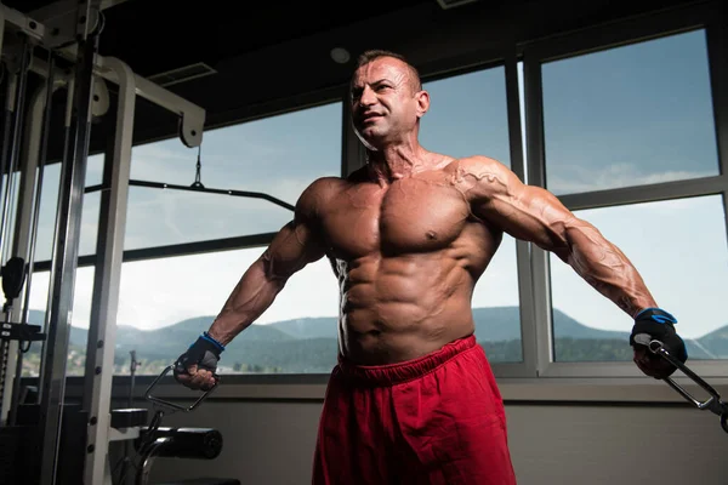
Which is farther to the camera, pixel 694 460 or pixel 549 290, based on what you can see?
pixel 549 290

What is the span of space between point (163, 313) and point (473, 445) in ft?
8.58

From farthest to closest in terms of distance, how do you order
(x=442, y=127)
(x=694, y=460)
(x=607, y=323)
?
(x=442, y=127)
(x=607, y=323)
(x=694, y=460)

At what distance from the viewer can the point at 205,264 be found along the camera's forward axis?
3.45 metres

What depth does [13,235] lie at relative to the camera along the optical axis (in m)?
2.81

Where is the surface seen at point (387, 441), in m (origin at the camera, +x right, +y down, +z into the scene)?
(0.05, 0.46, 1.46)

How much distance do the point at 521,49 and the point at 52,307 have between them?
2.14 meters

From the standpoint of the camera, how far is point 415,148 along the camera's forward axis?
68.0 inches

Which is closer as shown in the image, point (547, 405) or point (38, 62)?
point (547, 405)

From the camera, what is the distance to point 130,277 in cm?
368

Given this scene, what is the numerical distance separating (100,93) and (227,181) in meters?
1.08

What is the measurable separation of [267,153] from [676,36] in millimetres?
2054

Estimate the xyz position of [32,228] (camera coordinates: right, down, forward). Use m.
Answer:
(-1.27, -0.05, 2.45)

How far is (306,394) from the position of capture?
2775 millimetres

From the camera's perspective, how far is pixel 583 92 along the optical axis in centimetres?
270

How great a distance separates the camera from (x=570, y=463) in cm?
224

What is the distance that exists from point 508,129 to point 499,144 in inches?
4.3

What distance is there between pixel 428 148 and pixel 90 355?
66.2 inches

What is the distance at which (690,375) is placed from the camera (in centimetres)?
115

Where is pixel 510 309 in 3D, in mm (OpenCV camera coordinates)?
(602, 277, 2623)

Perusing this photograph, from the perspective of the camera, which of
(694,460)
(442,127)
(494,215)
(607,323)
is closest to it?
(494,215)

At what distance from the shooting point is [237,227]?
3373 mm

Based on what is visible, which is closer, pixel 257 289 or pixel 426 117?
pixel 257 289
